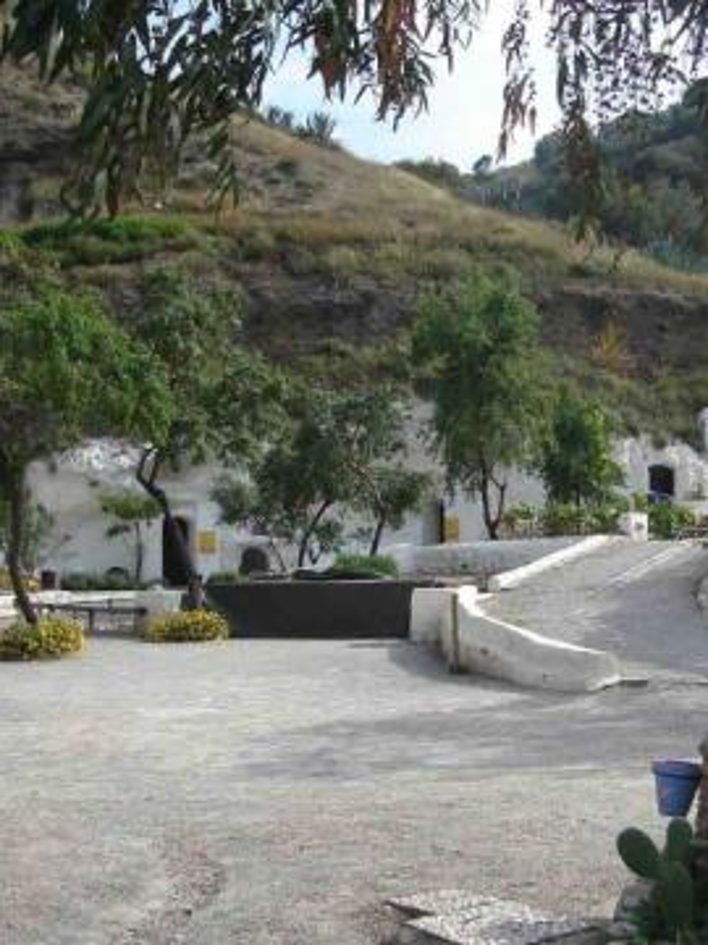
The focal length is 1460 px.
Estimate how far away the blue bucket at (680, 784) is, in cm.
601.6
